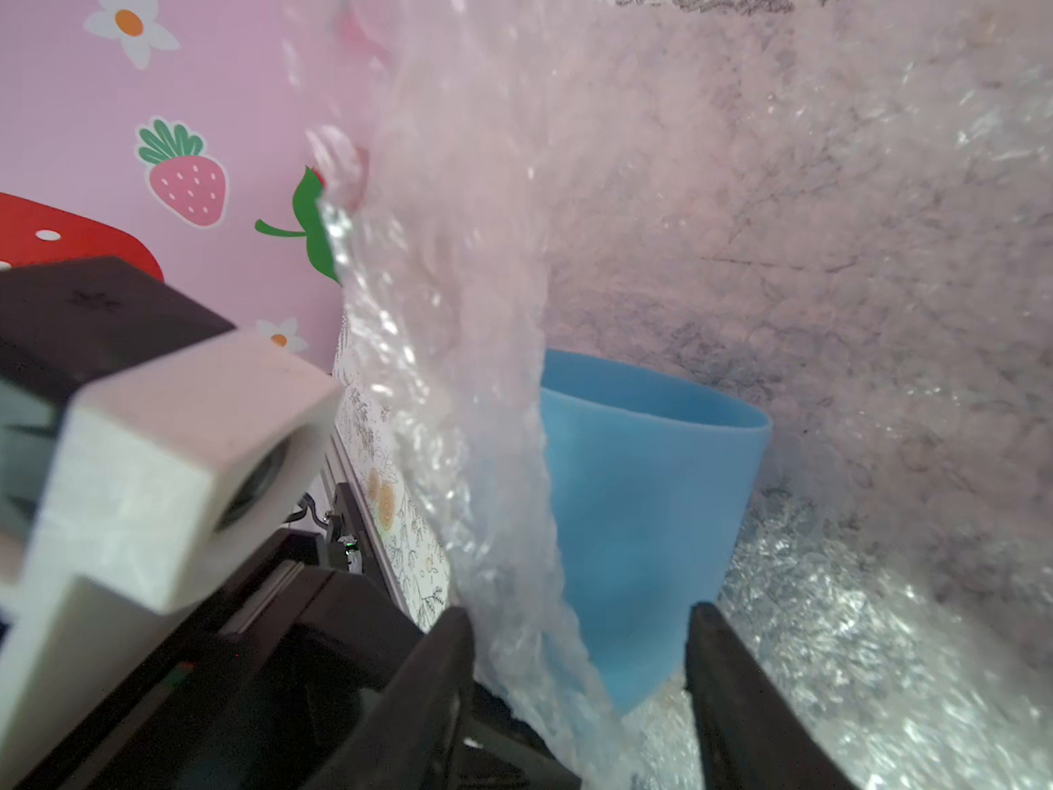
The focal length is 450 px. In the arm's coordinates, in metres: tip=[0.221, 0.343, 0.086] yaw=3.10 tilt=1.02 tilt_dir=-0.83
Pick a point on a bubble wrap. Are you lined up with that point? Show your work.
Bubble wrap: at (883, 208)
Spot straight below the gripper: (755, 582)
Gap right in the image ~ 0.045 m
Gap up in the image ~ 0.097 m
Image right, in the arm's axes = (cos(yaw), sin(yaw)) = (cos(3.10), sin(3.10)) = (-0.999, 0.042)
Image up, in the arm's axes = (-sin(yaw), cos(yaw)) = (-0.042, -0.999)
Move = gap right * image right + gap up * image up = 0.045 * (-0.999, 0.042) + 0.097 * (-0.042, -0.999) = (-0.049, -0.095) m
Goal = tip + move = (0.221, 0.343) + (-0.049, -0.095) = (0.172, 0.248) m
Distance to move = sqrt((-0.049)**2 + (-0.095)**2) = 0.107 m
Lined up (within 0.02 m)? 0.107 >= 0.02, so no
